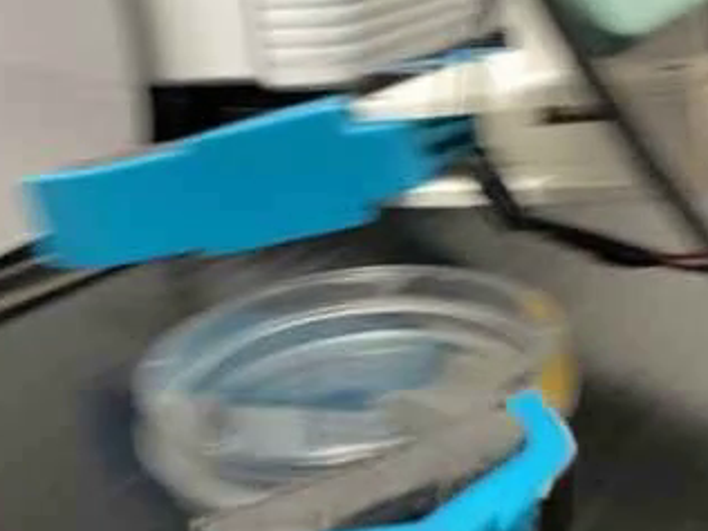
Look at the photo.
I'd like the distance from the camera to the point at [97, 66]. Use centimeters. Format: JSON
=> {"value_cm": 45.2}
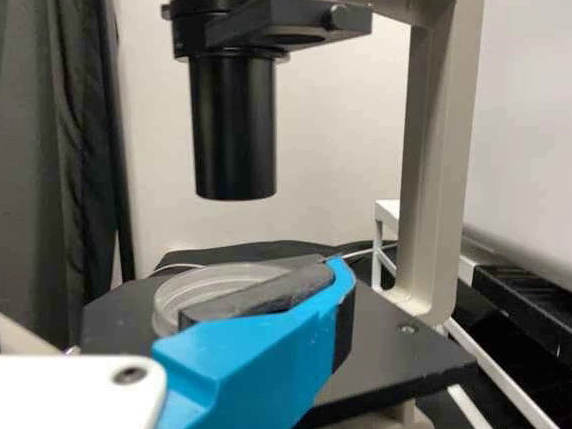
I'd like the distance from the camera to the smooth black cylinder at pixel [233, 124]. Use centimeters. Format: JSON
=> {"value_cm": 20.6}
